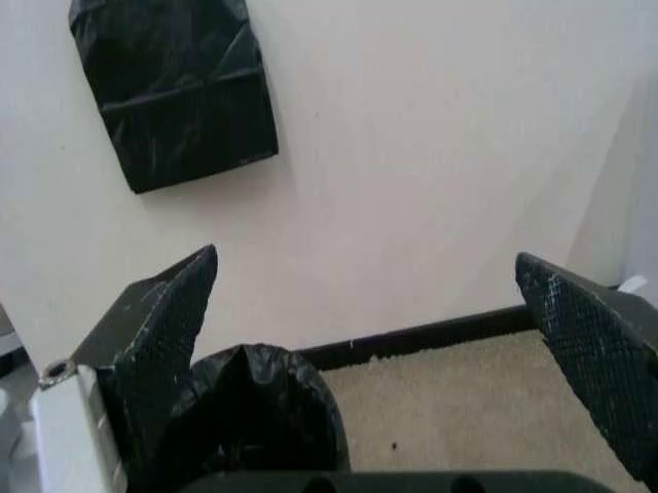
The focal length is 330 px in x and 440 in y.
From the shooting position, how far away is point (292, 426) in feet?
1.392

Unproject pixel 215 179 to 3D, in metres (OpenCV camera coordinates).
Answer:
(-0.219, -0.101, 0.664)

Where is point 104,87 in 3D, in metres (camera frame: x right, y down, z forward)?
(-0.389, -0.210, 0.583)

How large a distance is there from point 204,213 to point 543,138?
67.1 centimetres

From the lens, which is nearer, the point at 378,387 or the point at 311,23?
the point at 311,23

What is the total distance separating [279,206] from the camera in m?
0.680

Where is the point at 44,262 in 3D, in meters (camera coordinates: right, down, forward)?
(-0.617, 0.025, 0.727)

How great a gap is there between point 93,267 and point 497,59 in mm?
872

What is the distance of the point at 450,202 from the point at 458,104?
0.143 metres

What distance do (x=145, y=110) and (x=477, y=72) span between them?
59.0 centimetres

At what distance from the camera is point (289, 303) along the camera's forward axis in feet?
2.483

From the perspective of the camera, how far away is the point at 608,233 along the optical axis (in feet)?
2.250

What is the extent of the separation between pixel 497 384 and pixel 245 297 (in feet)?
1.811

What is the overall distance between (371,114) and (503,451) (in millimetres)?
506

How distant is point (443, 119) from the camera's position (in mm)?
618

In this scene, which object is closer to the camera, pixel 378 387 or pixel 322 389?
pixel 322 389

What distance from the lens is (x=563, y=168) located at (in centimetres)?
64.3

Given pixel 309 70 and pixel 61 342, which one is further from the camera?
pixel 61 342

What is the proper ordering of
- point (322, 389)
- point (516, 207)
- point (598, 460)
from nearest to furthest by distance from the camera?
point (322, 389) < point (598, 460) < point (516, 207)

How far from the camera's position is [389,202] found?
673mm

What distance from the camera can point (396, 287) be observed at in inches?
28.95

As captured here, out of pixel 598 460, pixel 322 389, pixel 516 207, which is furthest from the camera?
pixel 516 207

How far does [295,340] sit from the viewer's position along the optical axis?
0.790 meters
